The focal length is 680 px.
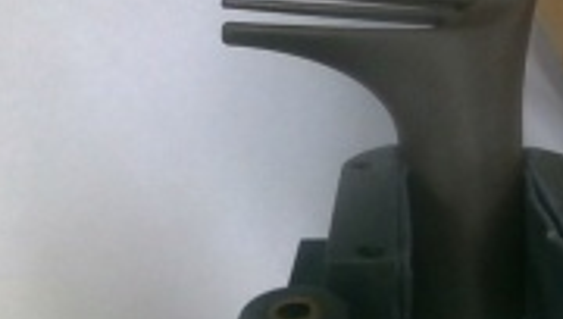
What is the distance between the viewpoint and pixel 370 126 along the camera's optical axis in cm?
19.2

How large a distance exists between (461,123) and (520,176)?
0.039 ft

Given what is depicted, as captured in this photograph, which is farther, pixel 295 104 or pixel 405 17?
pixel 295 104

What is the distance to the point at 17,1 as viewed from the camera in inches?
9.72

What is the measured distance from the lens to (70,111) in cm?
22.2

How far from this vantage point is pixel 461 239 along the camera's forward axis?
0.09 m

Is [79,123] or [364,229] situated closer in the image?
[364,229]

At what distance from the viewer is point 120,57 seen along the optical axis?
0.741 feet

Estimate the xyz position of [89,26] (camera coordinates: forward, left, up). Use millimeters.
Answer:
(234, 61, 43)

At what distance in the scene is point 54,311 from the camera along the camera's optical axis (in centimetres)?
19.5

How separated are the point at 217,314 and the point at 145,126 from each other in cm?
6.3

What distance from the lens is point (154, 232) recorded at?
0.646 ft

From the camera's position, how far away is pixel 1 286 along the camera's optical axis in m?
0.20

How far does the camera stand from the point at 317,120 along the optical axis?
19.8cm

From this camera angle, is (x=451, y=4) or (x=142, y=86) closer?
(x=451, y=4)

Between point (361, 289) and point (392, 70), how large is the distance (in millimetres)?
27

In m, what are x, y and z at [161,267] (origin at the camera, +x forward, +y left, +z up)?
(0.192, 0.031, -0.029)

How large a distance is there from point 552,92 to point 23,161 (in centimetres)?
15.7

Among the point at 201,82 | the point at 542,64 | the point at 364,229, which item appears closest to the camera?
the point at 364,229

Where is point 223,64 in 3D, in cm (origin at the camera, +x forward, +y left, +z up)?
(21.5, 1.7, 2.9)

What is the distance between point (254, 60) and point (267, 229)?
0.06m

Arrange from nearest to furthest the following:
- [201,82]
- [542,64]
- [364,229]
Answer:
1. [364,229]
2. [542,64]
3. [201,82]

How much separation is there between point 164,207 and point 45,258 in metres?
0.04
